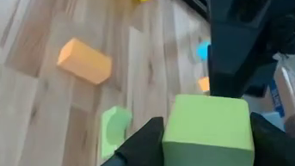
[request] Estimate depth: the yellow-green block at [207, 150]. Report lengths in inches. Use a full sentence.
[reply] The camera is separated from the yellow-green block at [207, 150] by 3.5 in.
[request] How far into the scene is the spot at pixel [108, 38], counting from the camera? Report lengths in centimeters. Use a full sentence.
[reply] The z-distance from the camera to the spot at pixel [108, 38] is 45.6 cm.
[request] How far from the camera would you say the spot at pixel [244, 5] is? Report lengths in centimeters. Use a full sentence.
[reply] The spot at pixel [244, 5] is at a depth of 18.3 cm.
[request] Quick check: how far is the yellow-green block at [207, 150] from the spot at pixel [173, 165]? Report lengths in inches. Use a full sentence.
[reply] Going straight from the yellow-green block at [207, 150] to the spot at pixel [173, 165] covers 0.5 in.
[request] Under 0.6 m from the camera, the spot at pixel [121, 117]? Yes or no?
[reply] Yes.
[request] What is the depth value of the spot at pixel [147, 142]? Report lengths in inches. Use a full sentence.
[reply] The spot at pixel [147, 142] is at a depth of 3.2 in.
